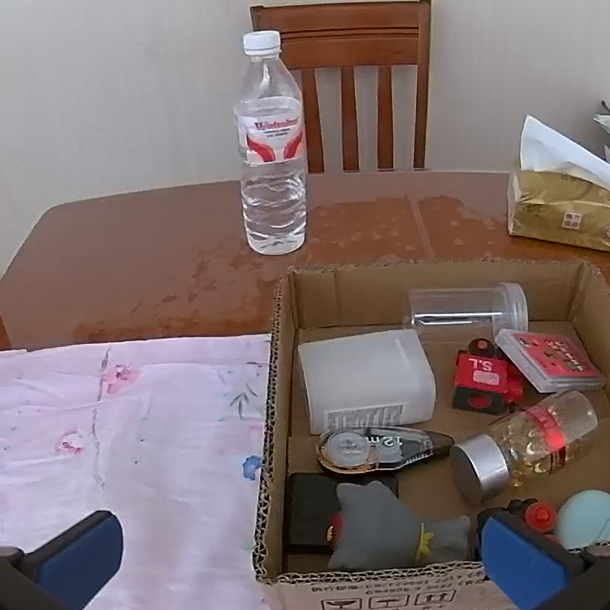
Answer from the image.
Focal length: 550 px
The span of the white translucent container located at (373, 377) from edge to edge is 82 mm.
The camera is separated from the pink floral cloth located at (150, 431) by 401 mm.
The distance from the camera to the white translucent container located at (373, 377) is 352 mm.
